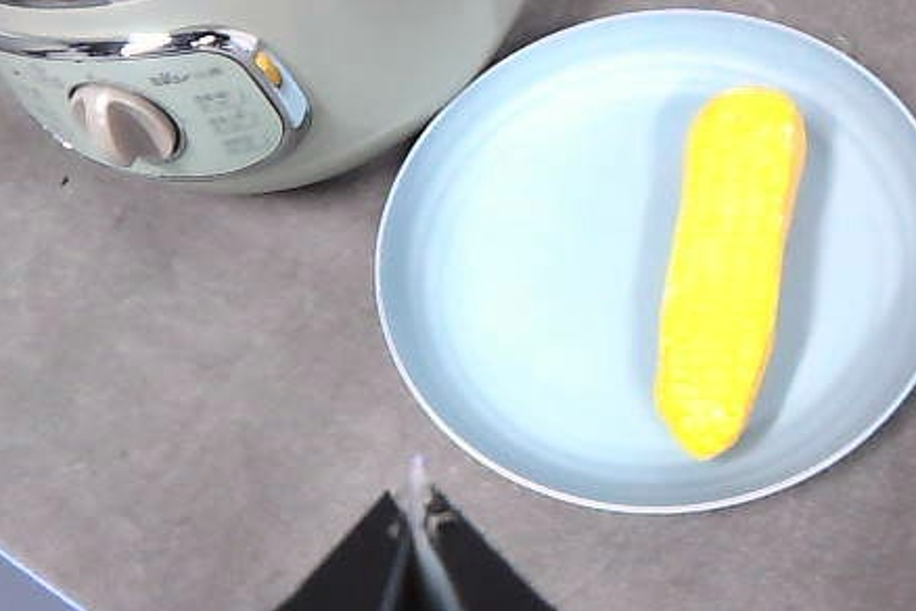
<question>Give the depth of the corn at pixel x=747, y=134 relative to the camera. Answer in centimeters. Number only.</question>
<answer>32.4</answer>
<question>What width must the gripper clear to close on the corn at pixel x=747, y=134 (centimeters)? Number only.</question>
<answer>3.4</answer>
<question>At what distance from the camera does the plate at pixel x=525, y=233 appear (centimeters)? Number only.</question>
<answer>37.3</answer>
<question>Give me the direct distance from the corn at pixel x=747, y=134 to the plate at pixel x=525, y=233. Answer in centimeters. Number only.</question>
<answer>9.0</answer>
